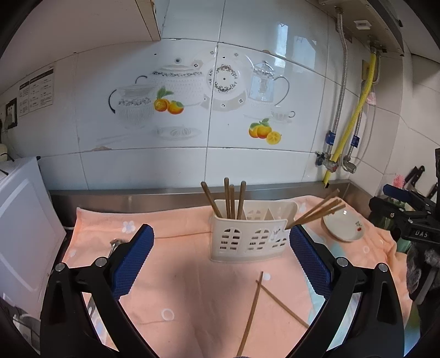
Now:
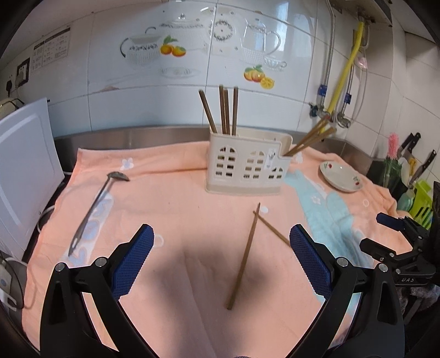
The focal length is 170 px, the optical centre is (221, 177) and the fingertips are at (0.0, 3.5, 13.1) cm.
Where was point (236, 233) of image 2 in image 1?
[239, 305]
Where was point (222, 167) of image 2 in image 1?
[226, 243]
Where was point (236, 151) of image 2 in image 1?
[240, 231]
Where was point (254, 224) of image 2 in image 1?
[256, 294]
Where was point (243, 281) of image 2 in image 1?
[245, 348]
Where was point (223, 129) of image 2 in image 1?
[227, 213]
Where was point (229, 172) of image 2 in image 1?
[233, 246]
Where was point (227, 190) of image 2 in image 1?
[231, 259]
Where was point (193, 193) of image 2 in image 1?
[197, 263]
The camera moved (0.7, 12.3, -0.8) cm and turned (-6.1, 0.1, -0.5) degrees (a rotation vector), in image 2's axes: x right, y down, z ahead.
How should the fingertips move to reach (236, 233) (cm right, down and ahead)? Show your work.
Same point in image 1: (239, 305)
Lens distortion: too large to triangulate
Estimated depth ≈ 30.2 cm
Right of the camera ≈ 2.7 cm
Down from the camera ≈ 10.4 cm
From the fingertips = (right, down, depth) - fingertips = (2.7, 10.4, 30.2) - (0.0, 3.5, 13.1) = (2.7, 6.9, 17.1) cm
Is that point where the fingertips would close? no
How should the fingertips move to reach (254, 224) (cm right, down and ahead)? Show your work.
Same point in image 1: (256, 294)
Lens distortion: too large to triangulate
Estimated depth ≈ 32.5 cm
Right of the camera ≈ 6.5 cm
Down from the camera ≈ 9.2 cm
From the fingertips = (right, down, depth) - fingertips = (6.5, 9.2, 32.5) - (0.0, 3.5, 13.1) = (6.5, 5.7, 19.4) cm
Is that point where the fingertips would close? no
